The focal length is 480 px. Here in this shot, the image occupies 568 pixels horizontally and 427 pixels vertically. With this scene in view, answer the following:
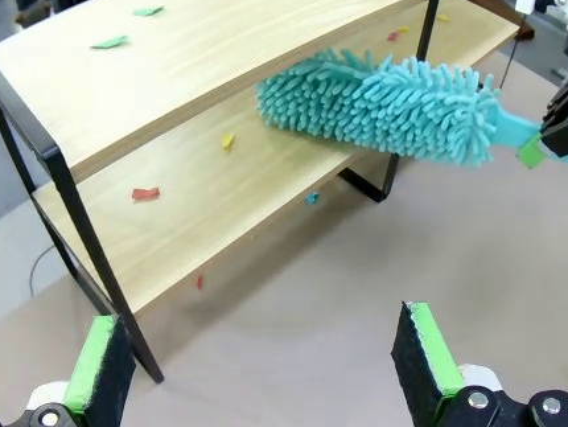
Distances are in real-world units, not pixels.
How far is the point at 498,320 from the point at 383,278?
6.59 inches

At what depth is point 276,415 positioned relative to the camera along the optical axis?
503 mm

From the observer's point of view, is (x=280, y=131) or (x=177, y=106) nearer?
(x=177, y=106)

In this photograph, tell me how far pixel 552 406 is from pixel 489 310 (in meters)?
0.56

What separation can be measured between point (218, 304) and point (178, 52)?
342mm

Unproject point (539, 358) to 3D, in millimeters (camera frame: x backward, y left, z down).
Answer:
(-547, -335, 190)

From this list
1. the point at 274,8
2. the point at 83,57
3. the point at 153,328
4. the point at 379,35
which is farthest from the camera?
the point at 379,35

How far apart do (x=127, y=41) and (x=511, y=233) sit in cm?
59.5

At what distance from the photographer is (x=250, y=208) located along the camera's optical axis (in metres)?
0.48

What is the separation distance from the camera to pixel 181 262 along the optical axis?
1.433 ft

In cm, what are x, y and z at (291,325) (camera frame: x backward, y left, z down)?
(-57.3, -0.9, 13.7)

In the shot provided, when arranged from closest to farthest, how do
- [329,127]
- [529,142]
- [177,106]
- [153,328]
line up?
[177,106]
[529,142]
[329,127]
[153,328]

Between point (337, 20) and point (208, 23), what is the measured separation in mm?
107

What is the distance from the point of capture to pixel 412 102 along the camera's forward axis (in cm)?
45.3

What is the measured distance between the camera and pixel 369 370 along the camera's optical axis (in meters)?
0.54

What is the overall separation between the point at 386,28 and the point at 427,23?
0.26m

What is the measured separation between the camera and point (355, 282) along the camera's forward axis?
2.019 ft

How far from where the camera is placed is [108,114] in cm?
29.0

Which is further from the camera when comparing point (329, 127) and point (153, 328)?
point (153, 328)

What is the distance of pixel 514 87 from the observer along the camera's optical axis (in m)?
0.91

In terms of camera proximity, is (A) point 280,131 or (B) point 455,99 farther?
(A) point 280,131

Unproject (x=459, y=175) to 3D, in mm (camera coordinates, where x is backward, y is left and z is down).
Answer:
(-743, -284, -61)

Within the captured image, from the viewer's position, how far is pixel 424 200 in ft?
2.32
